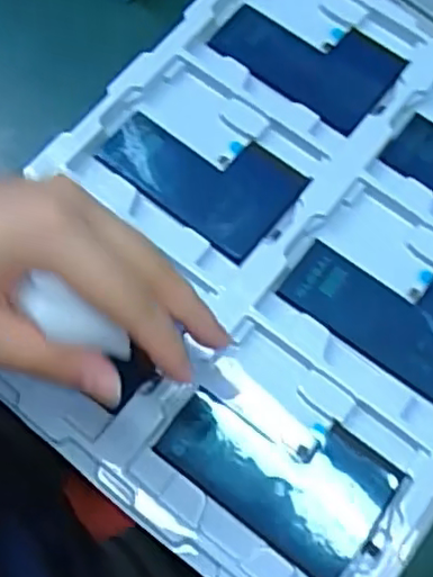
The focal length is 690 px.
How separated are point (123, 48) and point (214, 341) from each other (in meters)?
0.282

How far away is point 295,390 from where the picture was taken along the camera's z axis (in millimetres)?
358

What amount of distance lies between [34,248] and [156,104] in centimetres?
19.4

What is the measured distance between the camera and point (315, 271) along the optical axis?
14.69 inches

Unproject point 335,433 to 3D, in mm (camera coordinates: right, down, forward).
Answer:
(60, 73, 348)

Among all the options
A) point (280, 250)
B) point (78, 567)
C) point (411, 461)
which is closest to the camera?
point (411, 461)

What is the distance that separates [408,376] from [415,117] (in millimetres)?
156

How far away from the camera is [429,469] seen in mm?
336

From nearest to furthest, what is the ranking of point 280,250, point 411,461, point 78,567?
1. point 411,461
2. point 280,250
3. point 78,567

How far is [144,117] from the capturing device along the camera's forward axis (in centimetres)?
41.4

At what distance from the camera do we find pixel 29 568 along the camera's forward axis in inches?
14.47

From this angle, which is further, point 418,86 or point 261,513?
point 418,86

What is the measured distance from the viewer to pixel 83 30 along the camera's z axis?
0.500m

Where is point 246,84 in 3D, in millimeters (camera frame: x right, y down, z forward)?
(18, -124, 413)

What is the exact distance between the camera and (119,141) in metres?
0.411

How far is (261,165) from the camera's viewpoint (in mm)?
397

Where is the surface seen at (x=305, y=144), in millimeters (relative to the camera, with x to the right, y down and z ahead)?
(52, -84, 397)

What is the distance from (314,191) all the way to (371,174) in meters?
0.035

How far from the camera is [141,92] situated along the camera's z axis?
1.356ft

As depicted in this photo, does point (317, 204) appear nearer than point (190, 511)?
No

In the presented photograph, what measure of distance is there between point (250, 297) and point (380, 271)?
2.88 inches

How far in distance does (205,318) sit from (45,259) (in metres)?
0.072
